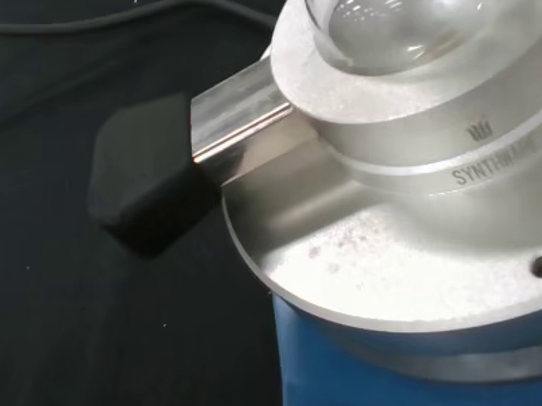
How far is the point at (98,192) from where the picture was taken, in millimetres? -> 210 mm
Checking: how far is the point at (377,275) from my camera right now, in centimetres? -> 18.1 cm
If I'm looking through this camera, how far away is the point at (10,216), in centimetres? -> 45.8 cm
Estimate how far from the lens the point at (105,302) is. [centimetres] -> 37.5 cm
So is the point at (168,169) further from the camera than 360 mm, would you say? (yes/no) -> no
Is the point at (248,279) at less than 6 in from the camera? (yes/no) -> no
